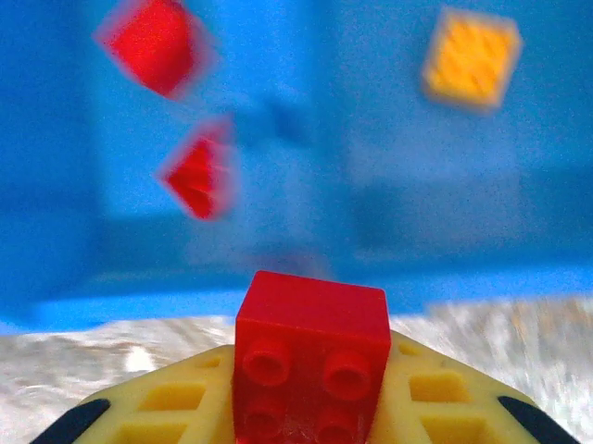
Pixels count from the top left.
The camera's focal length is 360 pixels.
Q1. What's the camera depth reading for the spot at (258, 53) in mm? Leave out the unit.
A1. 199

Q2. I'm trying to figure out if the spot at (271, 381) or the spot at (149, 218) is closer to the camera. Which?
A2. spot at (271, 381)

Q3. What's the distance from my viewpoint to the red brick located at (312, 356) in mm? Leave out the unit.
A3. 73

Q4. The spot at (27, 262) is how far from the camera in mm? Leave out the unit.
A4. 177

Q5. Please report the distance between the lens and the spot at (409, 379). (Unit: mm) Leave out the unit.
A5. 70

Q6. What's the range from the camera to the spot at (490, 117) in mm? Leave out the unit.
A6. 177

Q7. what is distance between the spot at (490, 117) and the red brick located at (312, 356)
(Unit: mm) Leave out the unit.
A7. 160

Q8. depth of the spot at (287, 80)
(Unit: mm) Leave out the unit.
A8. 196

